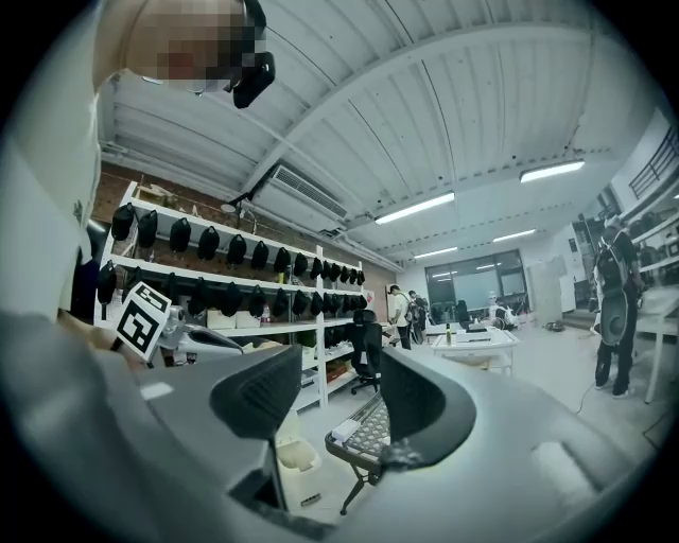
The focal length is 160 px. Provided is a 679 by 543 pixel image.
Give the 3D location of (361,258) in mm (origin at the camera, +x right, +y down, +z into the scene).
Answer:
(464, -260, 4087)

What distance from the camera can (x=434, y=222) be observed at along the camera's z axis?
303.5 centimetres

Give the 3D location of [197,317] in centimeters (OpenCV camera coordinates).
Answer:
(-107.9, 36.7, 90.7)

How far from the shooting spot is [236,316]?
1158 millimetres

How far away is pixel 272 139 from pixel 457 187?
2474 mm

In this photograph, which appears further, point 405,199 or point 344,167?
point 405,199

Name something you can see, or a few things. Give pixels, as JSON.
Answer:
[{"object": "bin", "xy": [298, 458]}, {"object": "table", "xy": [367, 437]}]

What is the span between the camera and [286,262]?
4.926 ft

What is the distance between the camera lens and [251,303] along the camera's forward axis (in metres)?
1.176

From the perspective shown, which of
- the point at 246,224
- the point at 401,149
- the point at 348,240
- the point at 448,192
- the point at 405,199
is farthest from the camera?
the point at 348,240

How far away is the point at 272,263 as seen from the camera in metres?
2.101

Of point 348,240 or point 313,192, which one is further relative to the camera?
point 348,240

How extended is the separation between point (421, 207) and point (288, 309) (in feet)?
7.714

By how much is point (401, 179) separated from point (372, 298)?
205.5 cm

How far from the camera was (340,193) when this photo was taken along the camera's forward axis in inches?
89.82

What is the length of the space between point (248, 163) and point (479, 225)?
4553mm

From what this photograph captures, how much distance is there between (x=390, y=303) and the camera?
4689 millimetres

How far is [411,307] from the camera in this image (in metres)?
2.841
